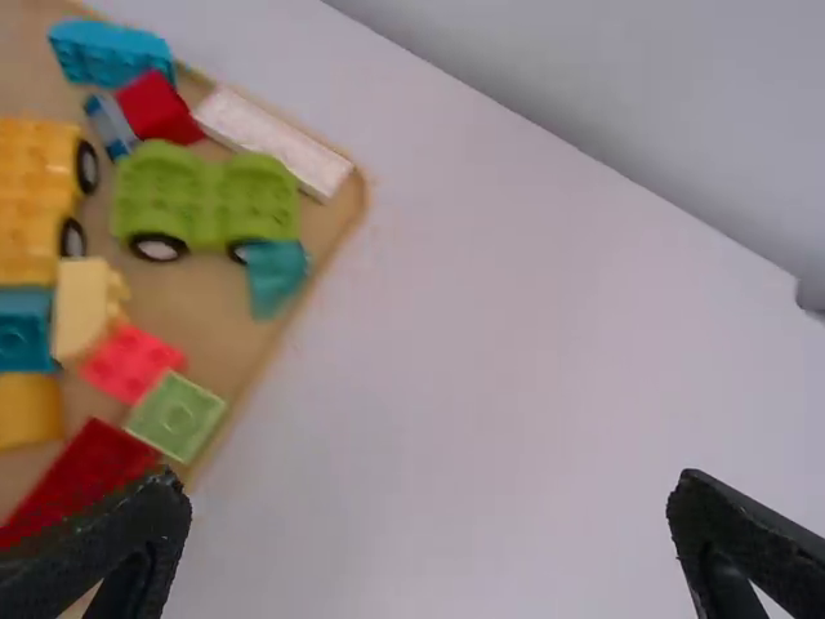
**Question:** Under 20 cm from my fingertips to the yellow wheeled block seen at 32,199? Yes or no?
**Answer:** No.

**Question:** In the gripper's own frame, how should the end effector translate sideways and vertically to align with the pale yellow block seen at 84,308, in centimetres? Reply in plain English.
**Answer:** The in-plane displacement from the gripper axis to the pale yellow block seen at 84,308 amounts to 15.5 cm left and 2.5 cm down.

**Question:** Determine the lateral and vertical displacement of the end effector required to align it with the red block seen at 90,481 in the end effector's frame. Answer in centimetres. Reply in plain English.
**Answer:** The sideways and vertical offset from the gripper's axis to the red block seen at 90,481 is 14.2 cm left and 8.5 cm down.

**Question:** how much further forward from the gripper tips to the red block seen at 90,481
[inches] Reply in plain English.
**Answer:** Along where the gripper points, the separation between its tips and the red block seen at 90,481 is 3.5 in.

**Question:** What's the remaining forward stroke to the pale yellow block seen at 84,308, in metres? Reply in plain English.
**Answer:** Along the gripper's pointing direction, the pale yellow block seen at 84,308 lies ahead of the fingertips by 0.135 m.

